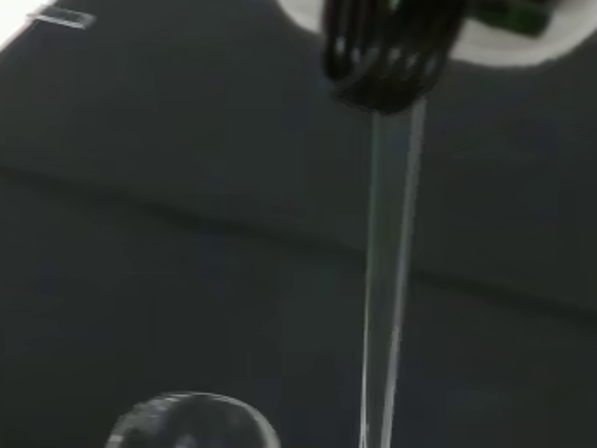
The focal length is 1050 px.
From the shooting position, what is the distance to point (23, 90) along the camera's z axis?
78.4cm

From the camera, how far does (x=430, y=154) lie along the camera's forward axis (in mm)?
721

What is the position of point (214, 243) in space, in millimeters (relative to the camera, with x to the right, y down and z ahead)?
(-52, 12, 655)

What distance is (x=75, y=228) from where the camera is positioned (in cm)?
66.8

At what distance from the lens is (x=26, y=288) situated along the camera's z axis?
2.059 feet

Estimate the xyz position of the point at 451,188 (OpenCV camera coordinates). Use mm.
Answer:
(101, -23, 692)

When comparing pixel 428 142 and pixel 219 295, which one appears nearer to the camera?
pixel 219 295

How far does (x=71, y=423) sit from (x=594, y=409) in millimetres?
275

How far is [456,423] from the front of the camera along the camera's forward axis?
21.47 inches

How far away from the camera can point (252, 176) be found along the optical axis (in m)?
0.704

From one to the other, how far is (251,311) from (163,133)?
18.6 centimetres

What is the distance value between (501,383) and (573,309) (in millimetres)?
75

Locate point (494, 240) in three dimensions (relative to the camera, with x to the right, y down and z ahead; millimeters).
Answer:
(122, 10, 653)

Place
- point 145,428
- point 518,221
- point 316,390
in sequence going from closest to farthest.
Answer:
point 145,428
point 316,390
point 518,221

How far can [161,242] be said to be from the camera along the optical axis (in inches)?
25.86

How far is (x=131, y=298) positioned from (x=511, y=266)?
0.228 meters

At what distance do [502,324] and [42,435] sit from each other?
0.852ft

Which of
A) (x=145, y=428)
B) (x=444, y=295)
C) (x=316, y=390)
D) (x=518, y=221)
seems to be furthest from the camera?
(x=518, y=221)

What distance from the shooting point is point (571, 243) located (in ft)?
2.131

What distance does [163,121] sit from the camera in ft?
2.469

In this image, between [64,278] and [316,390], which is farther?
[64,278]

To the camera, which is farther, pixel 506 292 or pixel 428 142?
pixel 428 142

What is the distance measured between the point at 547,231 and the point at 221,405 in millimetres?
298
